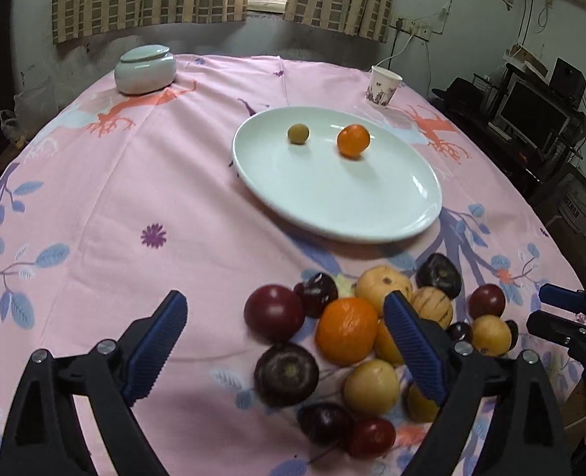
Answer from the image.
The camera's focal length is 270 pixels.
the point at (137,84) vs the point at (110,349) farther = point at (137,84)
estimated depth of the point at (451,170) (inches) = 15.1
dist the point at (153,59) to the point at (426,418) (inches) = 25.1
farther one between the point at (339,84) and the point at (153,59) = point at (339,84)
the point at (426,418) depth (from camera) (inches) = 5.3
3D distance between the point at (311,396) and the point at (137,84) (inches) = 22.0
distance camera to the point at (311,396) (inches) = 6.2
